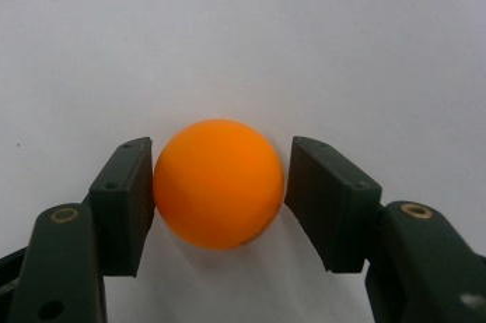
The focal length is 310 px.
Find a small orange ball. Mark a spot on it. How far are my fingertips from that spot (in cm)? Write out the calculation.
Where the fingertips would meet: at (223, 185), depth ≈ 11.2 cm
Small orange ball: at (219, 183), depth ≈ 8.7 cm
Ahead = object depth − fingertip depth = 8.7 − 11.2 = -2.5 cm
Right of the fingertips ≈ -0.3 cm
Down from the fingertips ≈ -0.2 cm
Straight-line distance = √(ahead² + right² + down²) = √((-2.5)² + (-0.3)² + (-0.2)²) = 2.5 cm
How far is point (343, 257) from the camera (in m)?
0.08
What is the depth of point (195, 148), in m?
0.09
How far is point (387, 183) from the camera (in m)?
0.11
